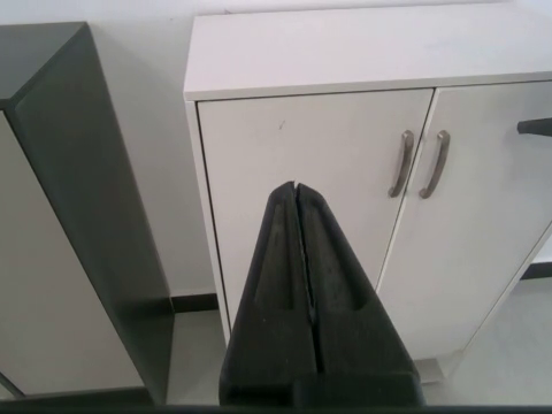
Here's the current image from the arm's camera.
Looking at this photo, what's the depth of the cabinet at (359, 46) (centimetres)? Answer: 48.4 cm
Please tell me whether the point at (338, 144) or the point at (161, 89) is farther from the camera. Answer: The point at (161, 89)
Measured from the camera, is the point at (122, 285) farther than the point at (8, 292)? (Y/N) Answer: Y
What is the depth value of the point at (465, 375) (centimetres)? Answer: 97.2 cm
